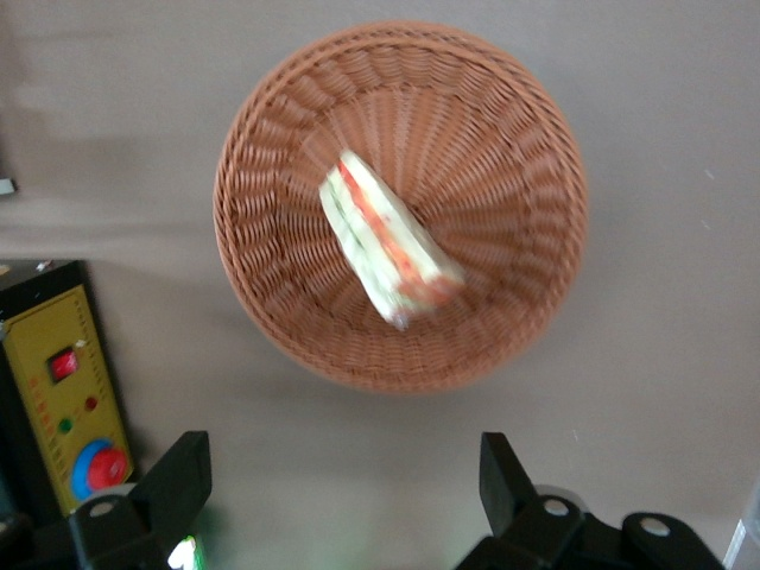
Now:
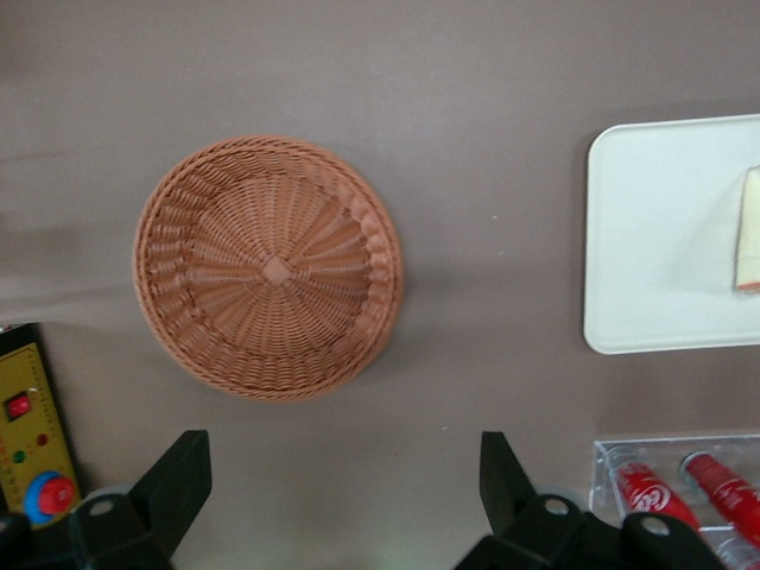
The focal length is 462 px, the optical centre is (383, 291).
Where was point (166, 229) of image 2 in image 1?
[260, 153]
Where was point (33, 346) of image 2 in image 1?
[80, 289]
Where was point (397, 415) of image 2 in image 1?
[520, 414]
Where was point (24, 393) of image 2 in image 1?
[70, 348]
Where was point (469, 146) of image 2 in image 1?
[702, 65]
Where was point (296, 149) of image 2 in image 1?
[463, 47]
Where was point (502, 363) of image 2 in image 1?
[670, 368]
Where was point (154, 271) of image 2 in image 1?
[241, 209]
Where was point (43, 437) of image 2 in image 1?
[92, 400]
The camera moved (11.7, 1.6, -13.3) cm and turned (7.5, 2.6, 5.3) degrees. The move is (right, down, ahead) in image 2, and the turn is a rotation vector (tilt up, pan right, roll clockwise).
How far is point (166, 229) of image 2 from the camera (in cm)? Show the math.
In image 1: (260, 153)
Lens distortion: small
Without the rotation = (260, 153) rotated by (-7.5, -2.6, -5.3) degrees = (232, 228)
Parallax in x = 232 − 166 = 66 px
Pixels from centre = 232 − 383 = -151 px
Depth = (focal length × move right − pixels from centre × move ahead) ÷ parallax = (462 × 11.7 − (-151) × (-13.3)) ÷ 66 = (5405.4 − 2008.3) ÷ 66 = 3397.1 ÷ 66 = 51.5 cm
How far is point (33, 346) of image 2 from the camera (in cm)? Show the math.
In image 1: (80, 289)
Lens distortion: small
Without the rotation = (80, 289) rotated by (-7.5, -2.6, -5.3) degrees = (49, 381)
Parallax in y = 381 − 346 = 35 px
Pixels from centre = 381 − 291 = 90 px
Depth = (focal length × move down − pixels from centre × move ahead) ÷ parallax = (462 × 1.6 − 90 × (-13.3)) ÷ 35 = (739.2 − (-1197)) ÷ 35 = 1936.2 ÷ 35 = 55.3 cm
